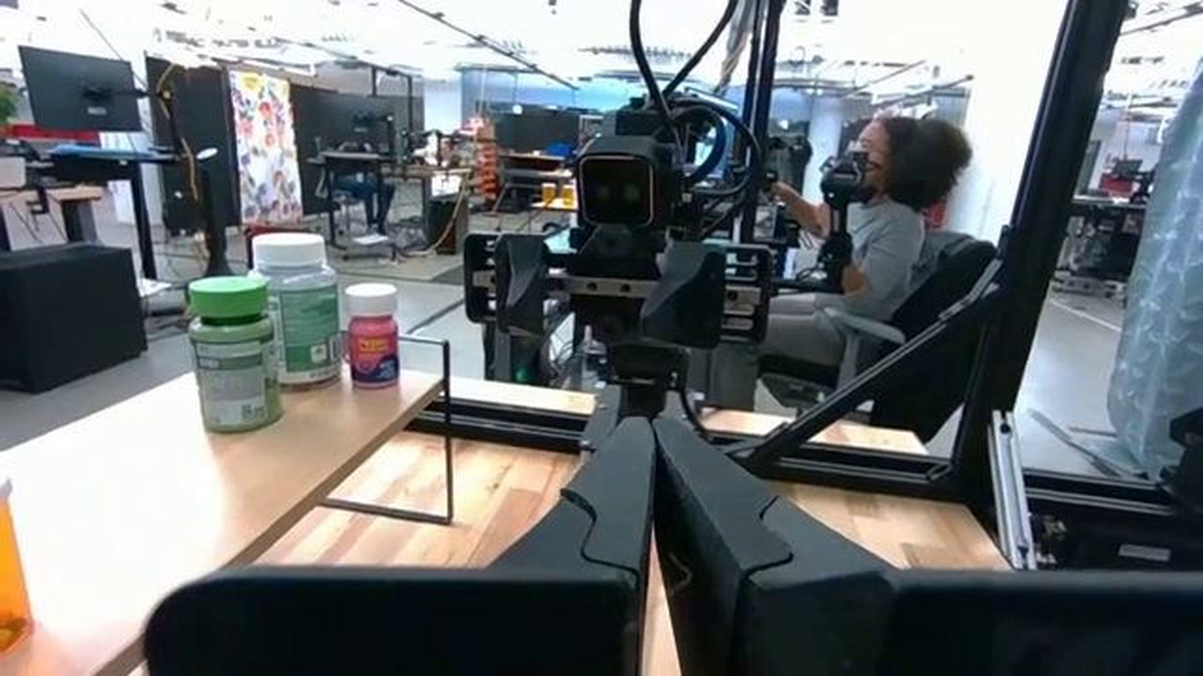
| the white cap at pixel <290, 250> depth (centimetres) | 44.9 |
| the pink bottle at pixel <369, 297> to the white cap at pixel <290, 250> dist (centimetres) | 6.4 |
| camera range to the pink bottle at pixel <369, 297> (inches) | 18.6 |
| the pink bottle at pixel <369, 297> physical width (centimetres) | 3.6 |
